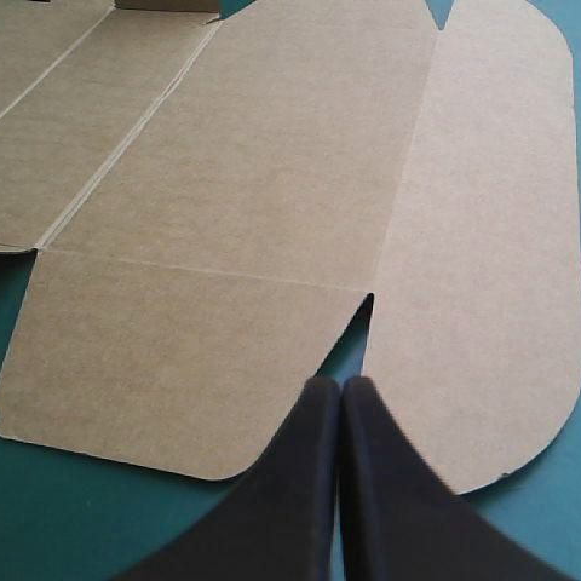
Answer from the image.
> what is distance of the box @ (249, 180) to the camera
36 cm
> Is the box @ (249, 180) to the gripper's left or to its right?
Left
